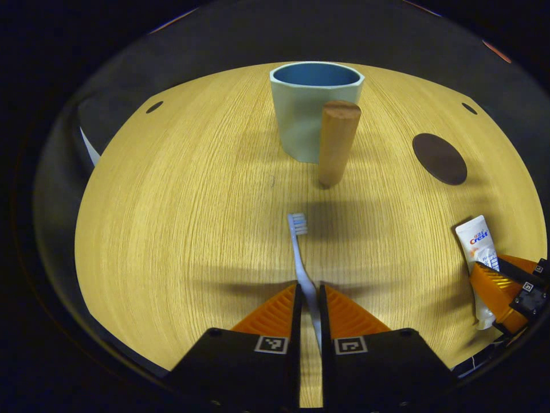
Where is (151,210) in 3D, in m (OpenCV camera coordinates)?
(-0.180, 0.005, 0.221)

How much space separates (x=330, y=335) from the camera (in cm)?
7.3

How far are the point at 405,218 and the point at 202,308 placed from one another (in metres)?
0.247

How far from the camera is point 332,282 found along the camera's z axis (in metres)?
0.149

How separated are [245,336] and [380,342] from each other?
0.067 metres

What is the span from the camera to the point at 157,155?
0.271m

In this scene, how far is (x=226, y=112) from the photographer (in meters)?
0.285

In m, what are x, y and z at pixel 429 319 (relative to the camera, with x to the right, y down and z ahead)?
(0.157, 0.141, 0.105)

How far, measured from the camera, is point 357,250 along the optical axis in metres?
0.157

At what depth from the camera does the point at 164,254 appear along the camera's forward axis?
0.626 ft

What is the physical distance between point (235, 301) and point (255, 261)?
0.052 meters

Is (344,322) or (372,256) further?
(372,256)

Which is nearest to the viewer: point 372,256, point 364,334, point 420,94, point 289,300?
point 364,334

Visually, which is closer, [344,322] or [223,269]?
[344,322]

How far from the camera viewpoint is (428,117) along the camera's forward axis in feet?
0.724

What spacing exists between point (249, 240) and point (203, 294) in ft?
0.285

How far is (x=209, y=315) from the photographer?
0.153 metres
